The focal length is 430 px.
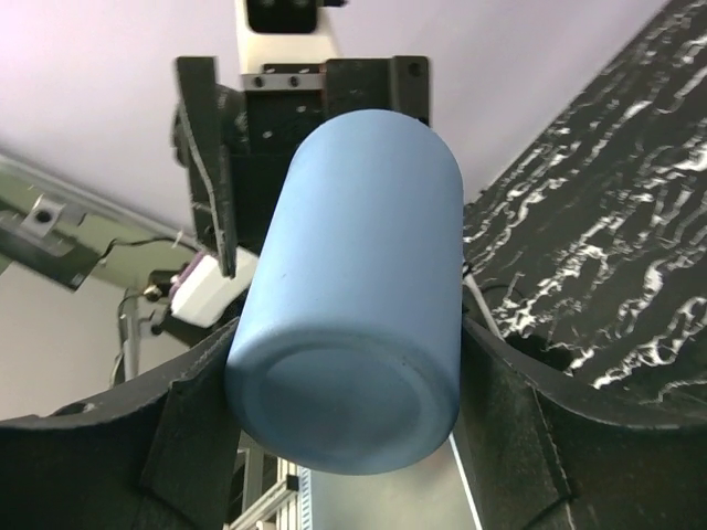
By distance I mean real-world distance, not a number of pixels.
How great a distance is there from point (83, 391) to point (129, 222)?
1.685 metres

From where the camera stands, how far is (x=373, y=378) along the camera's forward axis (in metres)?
0.102

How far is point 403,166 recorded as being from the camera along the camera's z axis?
0.144 metres

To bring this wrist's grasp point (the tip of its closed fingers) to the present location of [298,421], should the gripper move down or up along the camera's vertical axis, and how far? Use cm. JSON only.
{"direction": "down", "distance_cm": 2.0}

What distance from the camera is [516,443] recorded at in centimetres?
8.2

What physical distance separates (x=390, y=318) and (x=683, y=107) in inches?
22.34

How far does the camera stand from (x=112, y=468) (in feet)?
0.195

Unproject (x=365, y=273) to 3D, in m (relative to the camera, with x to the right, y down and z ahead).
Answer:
(0.002, 0.001, 0.104)

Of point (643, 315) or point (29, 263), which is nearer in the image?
point (643, 315)

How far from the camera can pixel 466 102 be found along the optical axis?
69.6 centimetres

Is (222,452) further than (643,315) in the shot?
No

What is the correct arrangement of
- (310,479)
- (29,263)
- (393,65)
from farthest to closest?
(310,479) → (29,263) → (393,65)

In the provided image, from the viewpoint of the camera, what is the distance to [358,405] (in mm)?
108

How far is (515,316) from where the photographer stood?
56.1cm

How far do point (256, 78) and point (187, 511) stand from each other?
225 mm

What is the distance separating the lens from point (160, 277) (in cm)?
136.9

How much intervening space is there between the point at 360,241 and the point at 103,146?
70.4 cm

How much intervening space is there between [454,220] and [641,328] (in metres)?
0.386

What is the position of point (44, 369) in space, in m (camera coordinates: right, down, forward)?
(-1.443, 0.459, 1.970)

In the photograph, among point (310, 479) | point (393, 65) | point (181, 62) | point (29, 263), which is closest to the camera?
point (181, 62)

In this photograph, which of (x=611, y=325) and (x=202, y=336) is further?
(x=202, y=336)

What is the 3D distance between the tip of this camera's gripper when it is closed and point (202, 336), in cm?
43.6

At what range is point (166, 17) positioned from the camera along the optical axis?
56.4 cm

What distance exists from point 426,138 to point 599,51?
0.633m

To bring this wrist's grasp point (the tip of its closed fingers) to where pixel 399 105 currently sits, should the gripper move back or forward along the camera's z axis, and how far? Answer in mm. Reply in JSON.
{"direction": "forward", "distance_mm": 87}

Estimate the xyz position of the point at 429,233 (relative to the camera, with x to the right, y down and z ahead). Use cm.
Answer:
(2.0, -1.0, 12.4)

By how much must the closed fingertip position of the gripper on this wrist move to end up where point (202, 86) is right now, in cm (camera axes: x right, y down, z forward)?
(-7.6, -11.2, 6.7)
